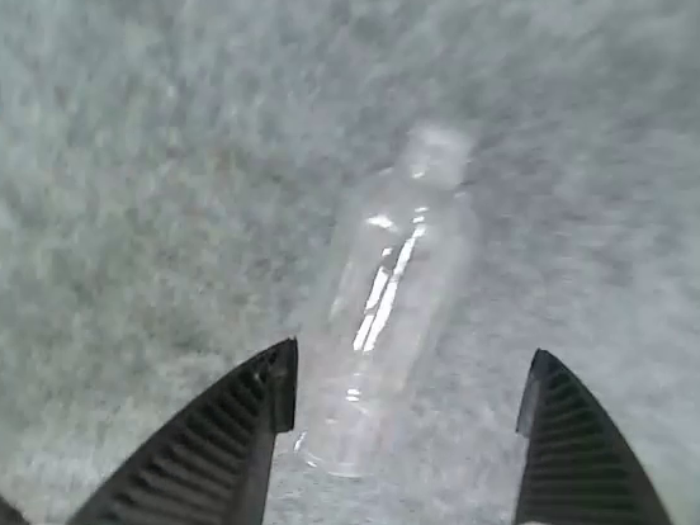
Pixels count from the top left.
the surface at (504, 521)-the surface at (436, 146) closer to camera: the surface at (436, 146)
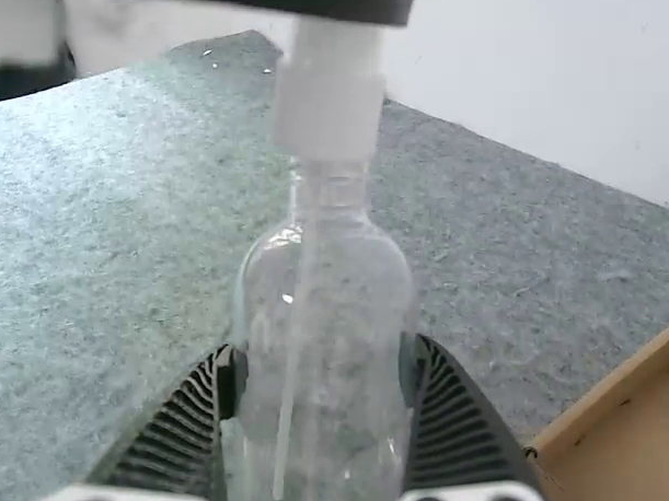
the surface at (173, 477)-the surface at (117, 156) closer to camera: the surface at (173, 477)
